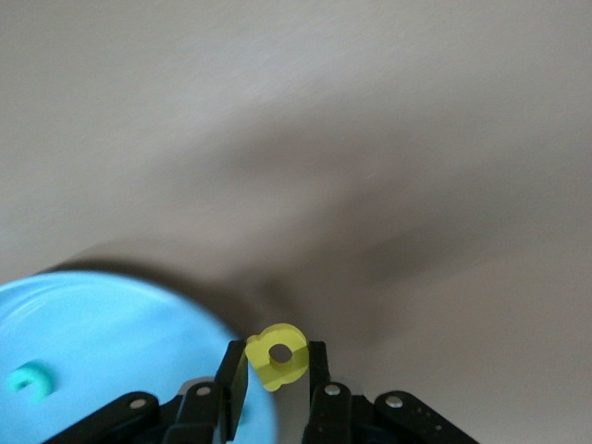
> Camera-to-blue plate near (111, 341) range?
A. 5.0 inches B. 8.4 inches
B. 8.4 inches
> Camera-to-spot at pixel (326, 180) range?
A. 21.4 inches B. 36.1 inches C. 12.7 inches D. 7.6 inches
D. 7.6 inches
> Camera-to-spot at pixel (420, 245) range?
A. 4.8 inches B. 8.0 inches C. 13.1 inches D. 2.9 inches
B. 8.0 inches
